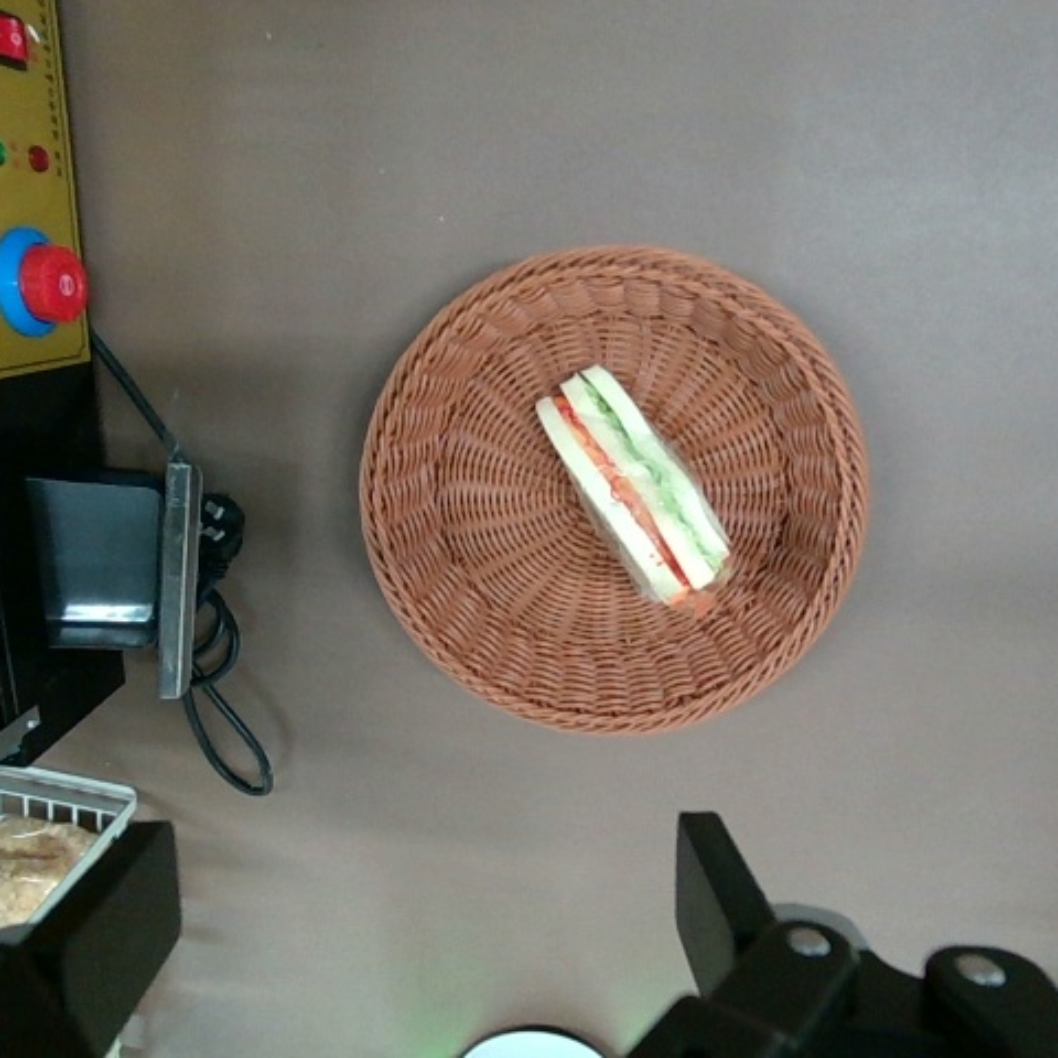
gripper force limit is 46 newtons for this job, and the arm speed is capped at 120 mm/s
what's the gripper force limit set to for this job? 46 newtons
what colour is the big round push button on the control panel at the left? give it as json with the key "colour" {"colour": "red"}
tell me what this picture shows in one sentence a sandwich in clear wrapping sits in a round woven basket on a grey-brown surface, with a machine and a black cable at the left and dark gripper parts along the bottom.
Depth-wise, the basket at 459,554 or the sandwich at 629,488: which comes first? sandwich
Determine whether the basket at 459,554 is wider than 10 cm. yes
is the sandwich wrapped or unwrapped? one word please wrapped
